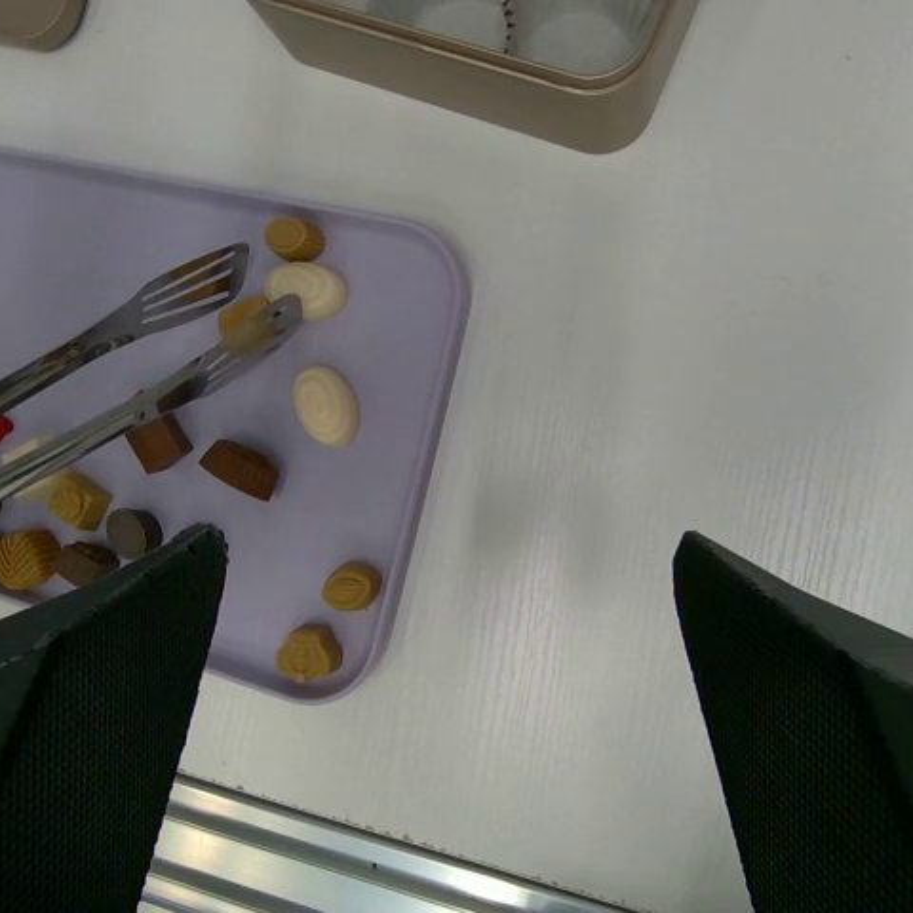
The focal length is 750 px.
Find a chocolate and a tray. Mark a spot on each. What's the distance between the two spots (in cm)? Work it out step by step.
Chocolate: at (231, 461), depth ≈ 33.2 cm
Tray: at (23, 242), depth ≈ 38.3 cm
Offset in the image plane ≈ 16.8 cm
Depth offset = 38.3 − 33.2 = 5.1 cm
Straight-line distance = √(offset in the image plane² + depth offset²) = √(16.8² + 5.1²) = 17.6 cm
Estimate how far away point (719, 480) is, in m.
0.307
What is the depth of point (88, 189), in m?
0.375
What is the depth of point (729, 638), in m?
0.119
